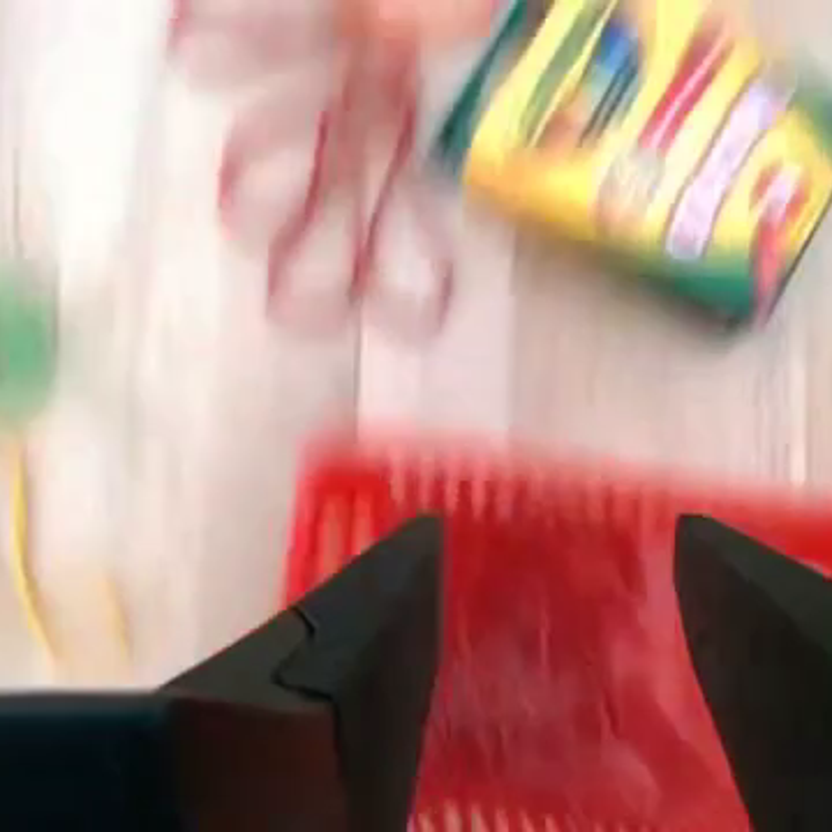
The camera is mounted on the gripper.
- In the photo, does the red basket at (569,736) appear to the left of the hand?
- No.
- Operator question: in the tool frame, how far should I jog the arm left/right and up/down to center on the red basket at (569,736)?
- Right 11 millimeters; down 105 millimeters.
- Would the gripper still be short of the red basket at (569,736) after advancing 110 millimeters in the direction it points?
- No.
